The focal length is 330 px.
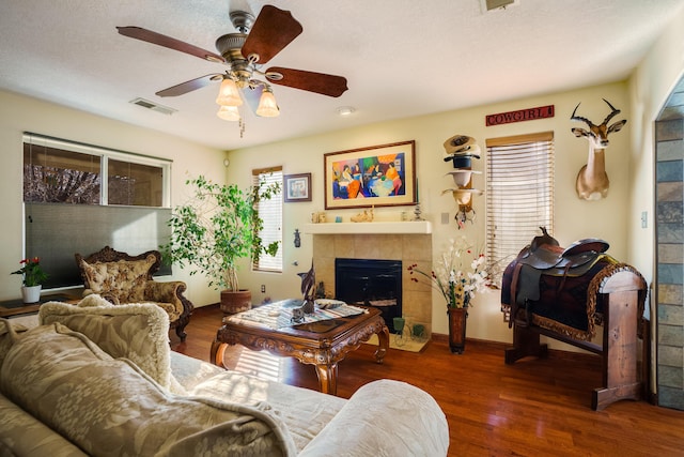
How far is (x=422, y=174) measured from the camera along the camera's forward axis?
12.3 feet

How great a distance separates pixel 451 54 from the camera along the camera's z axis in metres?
2.44

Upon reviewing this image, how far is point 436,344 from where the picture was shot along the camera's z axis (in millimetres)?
3562

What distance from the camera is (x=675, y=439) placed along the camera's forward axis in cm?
191

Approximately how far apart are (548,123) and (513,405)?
2.53 m

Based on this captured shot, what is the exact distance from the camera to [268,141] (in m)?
4.85

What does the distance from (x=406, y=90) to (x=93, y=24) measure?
240 cm

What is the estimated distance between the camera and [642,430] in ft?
6.52

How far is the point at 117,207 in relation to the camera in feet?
13.0

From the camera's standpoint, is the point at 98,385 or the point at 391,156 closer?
the point at 98,385

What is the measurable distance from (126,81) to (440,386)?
367 centimetres

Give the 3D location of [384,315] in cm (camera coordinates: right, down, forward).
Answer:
(51, 105, 400)

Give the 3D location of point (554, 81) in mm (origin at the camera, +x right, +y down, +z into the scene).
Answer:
(1870, -1291, 2895)

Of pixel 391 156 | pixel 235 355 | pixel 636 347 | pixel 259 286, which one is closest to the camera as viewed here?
pixel 636 347

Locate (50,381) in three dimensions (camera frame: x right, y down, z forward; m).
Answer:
(-0.63, 0.33, 0.71)

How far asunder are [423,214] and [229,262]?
2663 mm

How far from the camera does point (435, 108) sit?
11.6ft

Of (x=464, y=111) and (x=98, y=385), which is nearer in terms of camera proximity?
(x=98, y=385)

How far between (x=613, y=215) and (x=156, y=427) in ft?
12.0

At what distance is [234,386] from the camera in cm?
145

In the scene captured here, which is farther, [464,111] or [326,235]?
[326,235]

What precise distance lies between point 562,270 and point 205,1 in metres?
2.96

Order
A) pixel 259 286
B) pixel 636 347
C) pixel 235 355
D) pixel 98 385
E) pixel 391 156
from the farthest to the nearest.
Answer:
pixel 259 286 > pixel 391 156 > pixel 235 355 > pixel 636 347 > pixel 98 385
